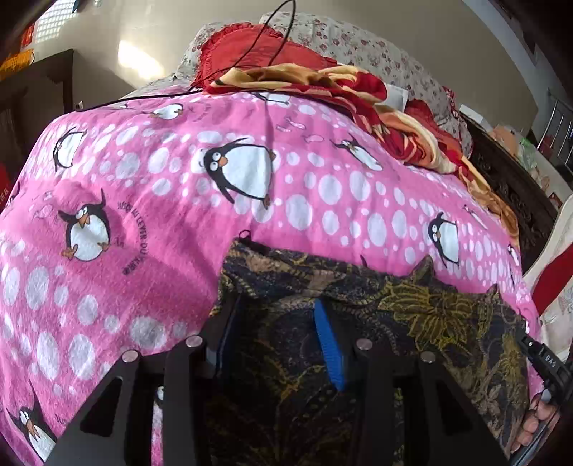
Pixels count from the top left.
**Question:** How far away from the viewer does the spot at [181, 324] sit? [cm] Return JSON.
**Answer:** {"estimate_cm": 9.5}

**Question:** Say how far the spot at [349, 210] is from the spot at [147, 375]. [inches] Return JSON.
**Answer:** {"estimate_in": 5.9}

